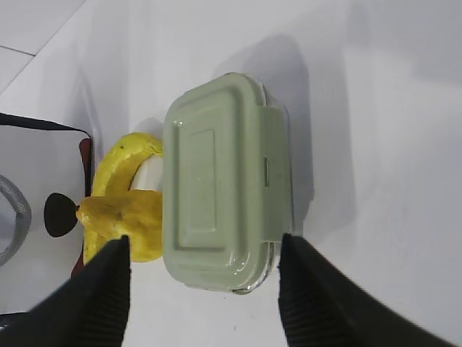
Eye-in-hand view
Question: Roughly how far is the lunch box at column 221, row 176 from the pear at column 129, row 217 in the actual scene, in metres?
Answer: 0.121 metres.

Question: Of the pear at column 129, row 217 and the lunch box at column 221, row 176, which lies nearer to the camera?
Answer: The lunch box.

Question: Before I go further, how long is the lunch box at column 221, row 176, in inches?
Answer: 5.5 inches.

